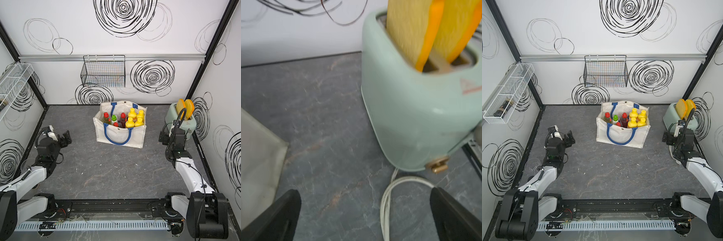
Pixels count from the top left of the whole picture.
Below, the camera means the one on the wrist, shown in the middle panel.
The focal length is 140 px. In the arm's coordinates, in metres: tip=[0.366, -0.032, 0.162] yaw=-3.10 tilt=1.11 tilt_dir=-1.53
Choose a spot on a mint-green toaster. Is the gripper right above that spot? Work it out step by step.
Mint-green toaster: at (428, 110)
Where the gripper would land: (365, 213)
Gap right in the picture: about 0.060 m
Gap up in the picture: about 0.067 m
Picture right, in the arm's axes = (cos(yaw), sin(yaw)) = (cos(-3.10), sin(-3.10)) = (-0.999, -0.042)
Picture up, in the arm's axes = (-sin(yaw), cos(yaw)) = (0.042, -0.999)
Move = gap right * picture right + gap up * picture up = 0.060 * (-0.999, -0.042) + 0.067 * (0.042, -0.999) = (-0.057, -0.069) m
Goal = tip + move = (0.366, -0.032) + (-0.057, -0.069) = (0.309, -0.101) m
Distance to move = sqrt((-0.057)^2 + (-0.069)^2) = 0.089 m
Lined up (within 0.02 m)? 0.089 >= 0.02, so no
